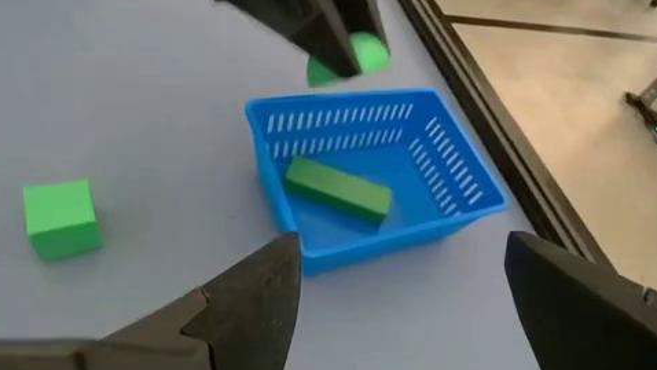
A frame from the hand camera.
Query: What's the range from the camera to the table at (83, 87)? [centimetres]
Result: 31.9
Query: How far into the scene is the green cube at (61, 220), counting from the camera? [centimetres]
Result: 23.2
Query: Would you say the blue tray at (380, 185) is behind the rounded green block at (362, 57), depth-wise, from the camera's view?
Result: yes
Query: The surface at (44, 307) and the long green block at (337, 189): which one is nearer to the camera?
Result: surface at (44, 307)
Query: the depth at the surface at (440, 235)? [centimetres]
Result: 30.6
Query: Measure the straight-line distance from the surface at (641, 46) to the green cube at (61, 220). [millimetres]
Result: 3403
